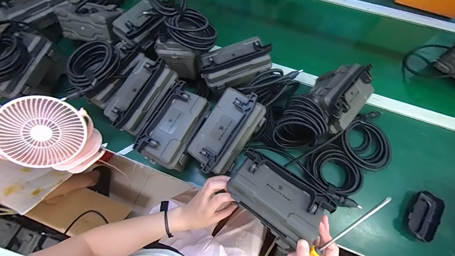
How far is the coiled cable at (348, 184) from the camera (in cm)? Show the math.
Endpoints: (305, 164), (361, 208)
Real span: about 17.3 cm
Span in pixels = sqrt((361 - 305)^2 + (208 - 164)^2) = 71 px
Focal length: about 200 px
Depth = focal length * real span / span in pixels = 200 * 17.3 / 71 = 48.7 cm
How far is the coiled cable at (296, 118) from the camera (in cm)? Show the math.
Endpoints: (272, 130), (328, 130)
Real span: about 13.5 cm
Span in pixels = 328 - 272 = 56 px
Depth = focal length * real span / span in pixels = 200 * 13.5 / 56 = 48.2 cm
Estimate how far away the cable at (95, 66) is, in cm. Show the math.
Endpoints: (64, 97), (118, 50)
Real span: about 16.2 cm
Span in pixels = sqrt((118 - 64)^2 + (97 - 50)^2) = 72 px
Depth = focal length * real span / span in pixels = 200 * 16.2 / 72 = 45.0 cm
